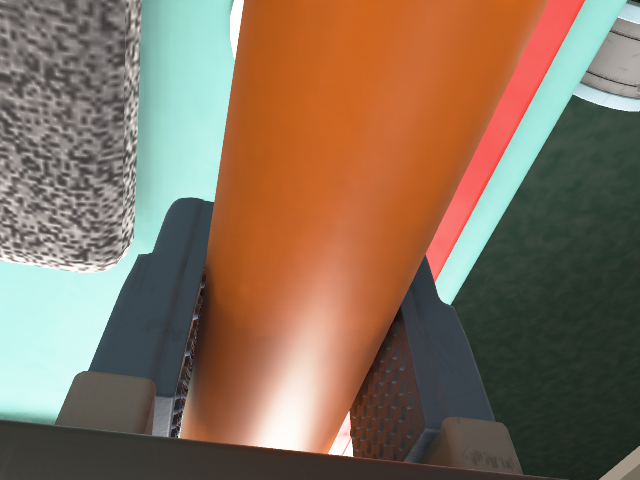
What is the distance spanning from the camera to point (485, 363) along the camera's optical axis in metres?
1.77

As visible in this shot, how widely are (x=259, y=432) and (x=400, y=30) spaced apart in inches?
3.25

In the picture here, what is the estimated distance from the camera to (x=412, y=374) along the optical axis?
0.09m

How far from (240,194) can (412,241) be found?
2.7 cm

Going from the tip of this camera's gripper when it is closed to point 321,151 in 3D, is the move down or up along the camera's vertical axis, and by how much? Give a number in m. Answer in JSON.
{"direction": "up", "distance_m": 0.021}

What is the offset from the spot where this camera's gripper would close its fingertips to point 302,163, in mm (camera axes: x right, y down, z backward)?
(6, -19, 63)

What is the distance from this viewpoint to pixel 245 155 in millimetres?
74

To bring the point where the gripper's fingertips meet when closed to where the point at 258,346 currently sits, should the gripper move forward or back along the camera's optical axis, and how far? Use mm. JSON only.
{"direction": "back", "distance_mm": 41}

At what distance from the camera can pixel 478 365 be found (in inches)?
69.79

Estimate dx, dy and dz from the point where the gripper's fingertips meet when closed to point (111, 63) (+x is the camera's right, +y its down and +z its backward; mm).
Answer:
(-96, -97, -121)

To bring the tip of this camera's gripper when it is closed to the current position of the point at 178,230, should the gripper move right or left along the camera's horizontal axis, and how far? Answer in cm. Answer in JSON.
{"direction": "left", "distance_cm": 2.1}

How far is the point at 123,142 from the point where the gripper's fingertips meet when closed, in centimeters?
19.6

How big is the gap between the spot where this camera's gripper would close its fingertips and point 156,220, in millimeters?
270

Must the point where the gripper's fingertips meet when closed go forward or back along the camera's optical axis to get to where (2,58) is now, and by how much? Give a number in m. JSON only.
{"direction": "forward", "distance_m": 0.109}

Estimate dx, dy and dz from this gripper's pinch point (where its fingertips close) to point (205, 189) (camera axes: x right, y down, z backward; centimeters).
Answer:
(-7.3, -4.5, -22.9)

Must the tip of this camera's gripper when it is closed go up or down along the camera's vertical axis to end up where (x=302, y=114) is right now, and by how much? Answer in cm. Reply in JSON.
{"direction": "up", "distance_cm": 2.5}

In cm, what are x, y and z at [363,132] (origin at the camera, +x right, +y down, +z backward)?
(0.5, -1.3, -6.4)

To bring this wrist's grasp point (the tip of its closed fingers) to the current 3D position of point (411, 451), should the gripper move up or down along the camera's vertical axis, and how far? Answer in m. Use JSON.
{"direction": "down", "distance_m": 0.027}

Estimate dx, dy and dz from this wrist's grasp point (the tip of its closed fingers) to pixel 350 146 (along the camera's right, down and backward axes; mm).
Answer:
(12, -21, 66)

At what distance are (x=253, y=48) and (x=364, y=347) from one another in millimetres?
55
